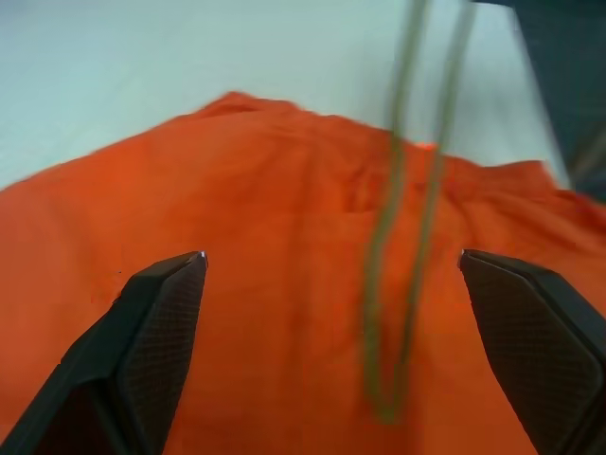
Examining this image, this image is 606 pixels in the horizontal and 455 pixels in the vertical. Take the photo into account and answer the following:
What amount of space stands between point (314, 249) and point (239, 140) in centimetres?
10.1

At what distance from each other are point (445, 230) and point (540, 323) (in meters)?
0.162

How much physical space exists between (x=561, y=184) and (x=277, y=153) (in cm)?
22.2

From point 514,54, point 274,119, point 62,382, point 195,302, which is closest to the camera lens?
point 62,382

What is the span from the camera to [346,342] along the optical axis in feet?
0.545

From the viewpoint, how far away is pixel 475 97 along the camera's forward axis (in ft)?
1.146

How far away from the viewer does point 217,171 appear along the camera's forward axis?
0.234 meters

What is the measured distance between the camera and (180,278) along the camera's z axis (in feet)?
0.269

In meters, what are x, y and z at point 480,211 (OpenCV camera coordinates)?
(0.112, -0.010, 0.236)

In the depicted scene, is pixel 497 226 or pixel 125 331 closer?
pixel 125 331

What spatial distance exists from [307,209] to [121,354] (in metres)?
0.172

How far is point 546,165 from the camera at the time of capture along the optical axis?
0.292m

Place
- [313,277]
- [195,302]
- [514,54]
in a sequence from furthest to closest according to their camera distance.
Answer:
[514,54]
[313,277]
[195,302]

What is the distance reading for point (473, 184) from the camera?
0.254 metres

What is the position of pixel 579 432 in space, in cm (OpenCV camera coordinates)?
(4.5, 3.4, 6.1)

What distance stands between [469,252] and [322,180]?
14.7 centimetres

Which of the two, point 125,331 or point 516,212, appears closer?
point 125,331

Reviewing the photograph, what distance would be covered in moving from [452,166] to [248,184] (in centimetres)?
14.5

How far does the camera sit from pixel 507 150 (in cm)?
30.0

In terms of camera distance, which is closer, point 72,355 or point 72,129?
point 72,355

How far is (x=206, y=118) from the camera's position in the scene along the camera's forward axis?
0.269 metres

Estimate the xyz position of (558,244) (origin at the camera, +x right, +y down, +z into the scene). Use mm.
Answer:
(156, 10, 227)

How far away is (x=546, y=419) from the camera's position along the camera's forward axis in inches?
2.67
